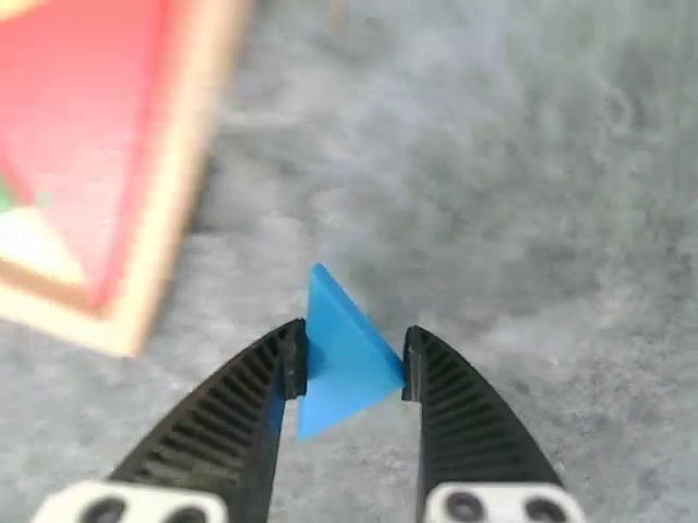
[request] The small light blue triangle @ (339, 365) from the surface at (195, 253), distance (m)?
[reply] 0.053 m
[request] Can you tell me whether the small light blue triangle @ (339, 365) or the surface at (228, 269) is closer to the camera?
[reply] the small light blue triangle @ (339, 365)
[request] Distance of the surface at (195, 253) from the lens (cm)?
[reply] 14.0 cm
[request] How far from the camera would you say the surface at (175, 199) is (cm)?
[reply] 12.3 cm
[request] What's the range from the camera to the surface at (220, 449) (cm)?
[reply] 8.5 cm
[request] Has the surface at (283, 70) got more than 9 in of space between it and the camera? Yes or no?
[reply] no
